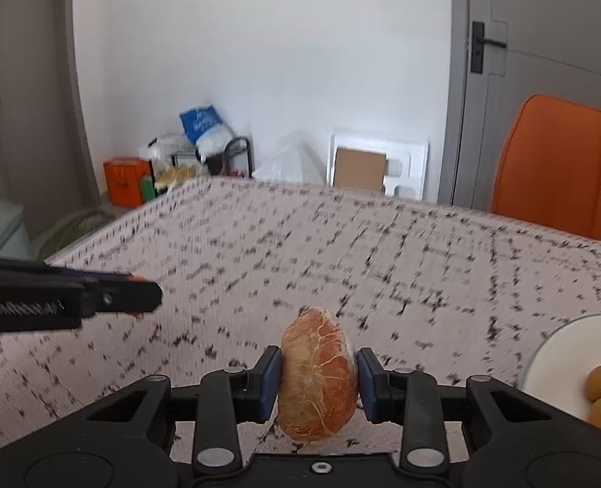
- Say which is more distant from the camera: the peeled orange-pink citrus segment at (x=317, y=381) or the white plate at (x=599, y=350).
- the white plate
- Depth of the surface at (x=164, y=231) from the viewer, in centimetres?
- 38.6 centimetres
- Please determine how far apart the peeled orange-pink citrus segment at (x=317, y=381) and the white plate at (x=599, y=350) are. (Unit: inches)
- 7.5 inches
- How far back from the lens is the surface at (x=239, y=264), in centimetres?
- 31.2 centimetres
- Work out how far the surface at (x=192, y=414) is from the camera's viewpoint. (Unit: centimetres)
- 8.4 centimetres
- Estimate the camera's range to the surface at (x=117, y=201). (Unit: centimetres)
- 241.6 centimetres
